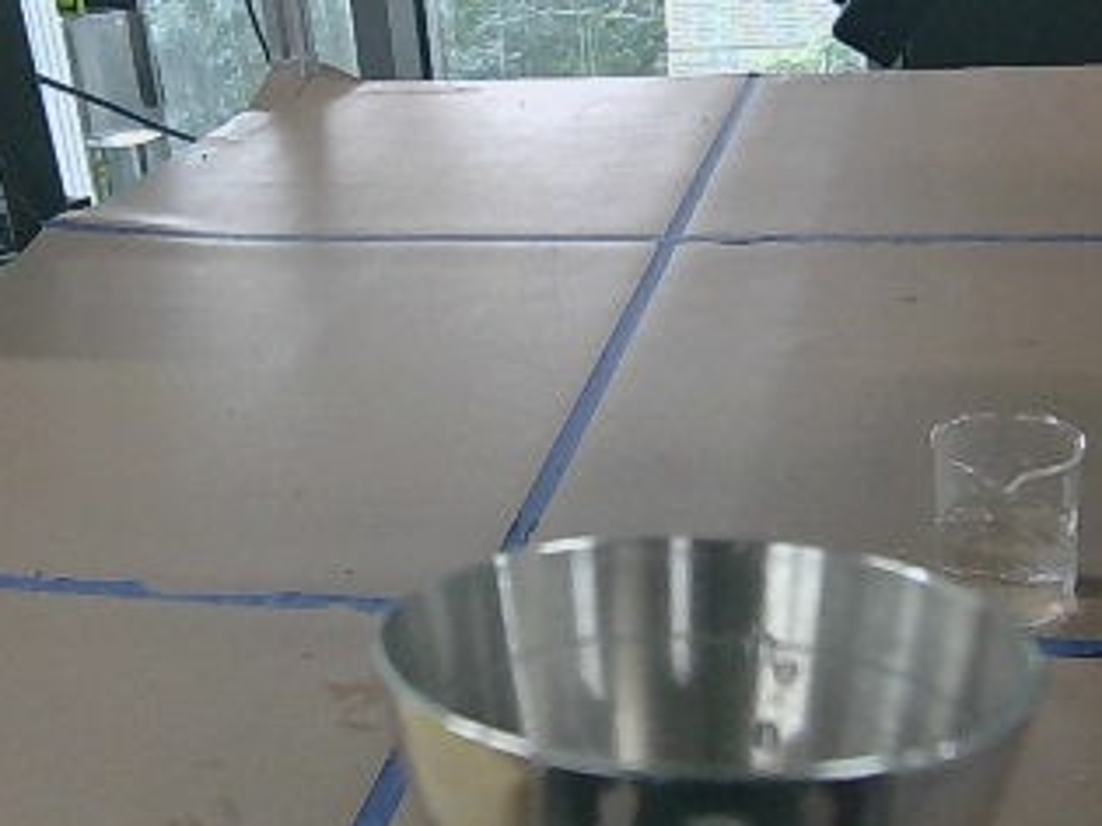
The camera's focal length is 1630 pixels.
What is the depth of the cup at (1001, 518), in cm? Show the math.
Real size ≈ 4.9 cm
Edge pixels: (932, 516), (1079, 521)
Size in the image = sqrt((1079 - 932)^2 + (521 - 516)^2) = 147 px
Depth = focal length * real size / size in the image = 1630 * 4.9 / 147 = 54.3 cm
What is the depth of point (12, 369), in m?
0.828
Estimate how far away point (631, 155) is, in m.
1.103
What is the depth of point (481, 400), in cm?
74.7
